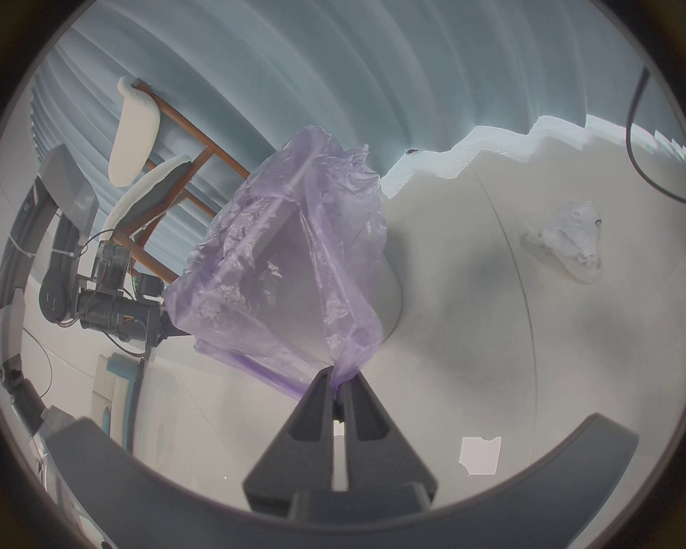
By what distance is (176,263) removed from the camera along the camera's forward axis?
1209mm

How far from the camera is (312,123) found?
1.395ft

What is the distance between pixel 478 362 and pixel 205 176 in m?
0.94

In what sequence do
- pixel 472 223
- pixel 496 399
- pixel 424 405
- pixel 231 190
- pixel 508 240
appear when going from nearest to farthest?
pixel 496 399 < pixel 424 405 < pixel 508 240 < pixel 472 223 < pixel 231 190

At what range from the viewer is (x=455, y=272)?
25.8 cm

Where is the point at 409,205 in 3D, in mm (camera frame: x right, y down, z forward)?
(148, -153, 387)

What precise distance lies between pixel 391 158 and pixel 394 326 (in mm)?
414

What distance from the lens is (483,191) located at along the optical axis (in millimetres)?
291

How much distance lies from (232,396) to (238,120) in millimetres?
797

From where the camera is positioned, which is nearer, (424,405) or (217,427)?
(424,405)

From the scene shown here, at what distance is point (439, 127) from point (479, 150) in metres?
0.14

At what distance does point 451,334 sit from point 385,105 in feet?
1.66

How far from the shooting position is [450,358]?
0.20 m

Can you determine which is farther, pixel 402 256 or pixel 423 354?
pixel 402 256

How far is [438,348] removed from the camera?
0.722 ft

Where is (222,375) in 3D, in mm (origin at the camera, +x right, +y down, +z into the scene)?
(-374, 312, 470)

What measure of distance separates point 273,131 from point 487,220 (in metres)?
0.54

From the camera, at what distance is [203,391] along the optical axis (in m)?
0.48

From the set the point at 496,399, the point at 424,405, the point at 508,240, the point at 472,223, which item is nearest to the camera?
the point at 496,399

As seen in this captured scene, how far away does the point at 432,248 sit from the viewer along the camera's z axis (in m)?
0.30

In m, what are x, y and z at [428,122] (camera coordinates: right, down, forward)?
(0.185, -0.329, 0.312)

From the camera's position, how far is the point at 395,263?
0.33m

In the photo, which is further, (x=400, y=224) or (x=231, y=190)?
(x=231, y=190)
